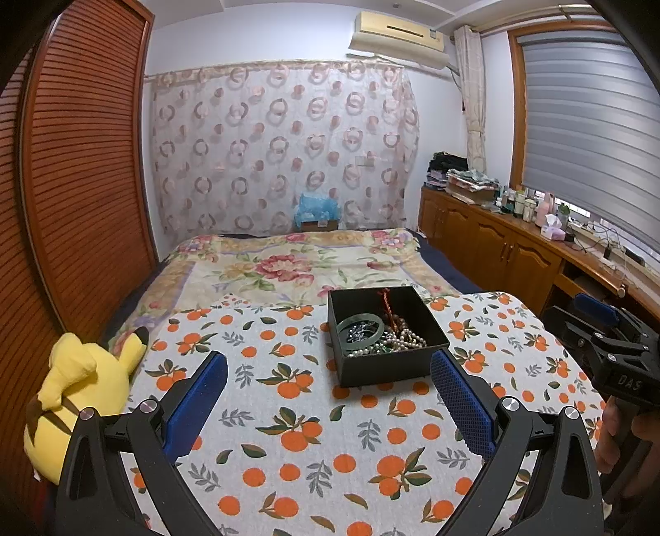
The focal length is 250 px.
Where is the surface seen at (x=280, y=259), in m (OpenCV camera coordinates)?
(-0.243, -0.102, 1.235)

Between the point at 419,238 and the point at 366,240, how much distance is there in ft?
1.21

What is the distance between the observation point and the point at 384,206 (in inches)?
85.29

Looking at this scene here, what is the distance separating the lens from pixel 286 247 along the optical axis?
1.35 m

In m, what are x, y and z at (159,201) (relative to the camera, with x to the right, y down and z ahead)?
(-1.487, -0.695, 1.770)

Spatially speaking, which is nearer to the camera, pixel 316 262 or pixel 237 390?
pixel 237 390

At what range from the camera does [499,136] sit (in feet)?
4.92

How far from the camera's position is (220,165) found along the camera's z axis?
1772mm

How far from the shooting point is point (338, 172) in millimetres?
2016

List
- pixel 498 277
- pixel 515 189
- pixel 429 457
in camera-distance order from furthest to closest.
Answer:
pixel 515 189 → pixel 498 277 → pixel 429 457

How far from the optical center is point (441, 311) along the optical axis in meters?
0.41

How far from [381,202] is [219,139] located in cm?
148.9

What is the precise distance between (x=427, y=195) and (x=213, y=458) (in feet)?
7.82

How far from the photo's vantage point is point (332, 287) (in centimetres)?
100.6

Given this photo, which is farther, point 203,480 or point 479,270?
point 479,270

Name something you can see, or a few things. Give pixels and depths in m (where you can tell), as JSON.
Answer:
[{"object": "black open box", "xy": [384, 363], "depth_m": 0.260}, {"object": "floral bedspread", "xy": [288, 263], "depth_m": 1.204}, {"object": "red cord", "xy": [385, 299]}, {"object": "orange-print cloth", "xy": [288, 412], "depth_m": 0.248}, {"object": "yellow plush toy", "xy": [78, 388]}, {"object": "green bangle", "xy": [359, 328]}]

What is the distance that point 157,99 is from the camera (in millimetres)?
1329

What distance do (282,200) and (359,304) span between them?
1.87m
